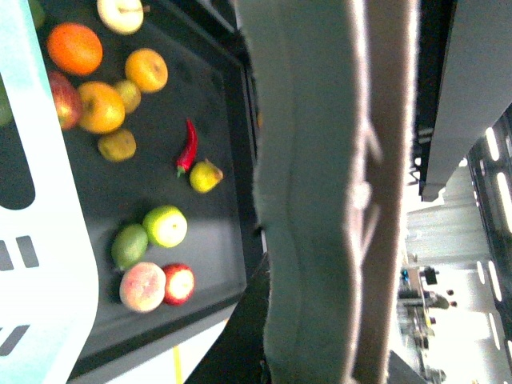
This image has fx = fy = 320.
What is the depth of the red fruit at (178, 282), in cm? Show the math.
True size: about 7.5 cm
Opposite edges: (178, 263), (179, 304)
Size in the image = sqrt((179 - 178)^2 + (304 - 263)^2) = 41 px
Depth = focal length * true size / size in the image = 320 * 7.5 / 41 = 58.5 cm
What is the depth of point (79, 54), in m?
0.483
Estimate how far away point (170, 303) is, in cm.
59.2
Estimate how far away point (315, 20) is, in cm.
4.3
